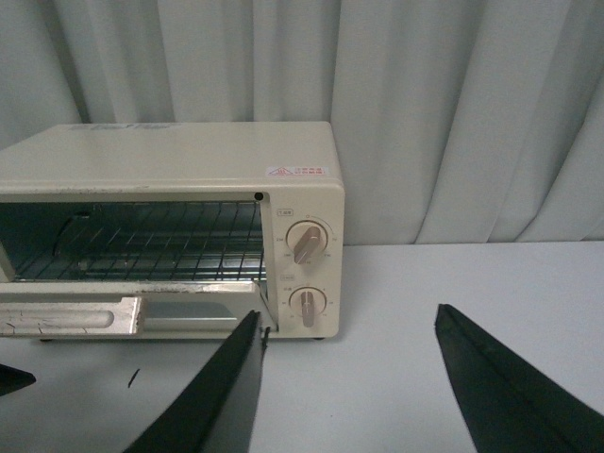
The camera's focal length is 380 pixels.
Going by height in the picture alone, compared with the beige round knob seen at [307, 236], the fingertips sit lower.
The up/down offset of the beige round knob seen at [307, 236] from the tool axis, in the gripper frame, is 10 cm down.
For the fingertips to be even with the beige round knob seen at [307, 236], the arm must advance 20 cm.
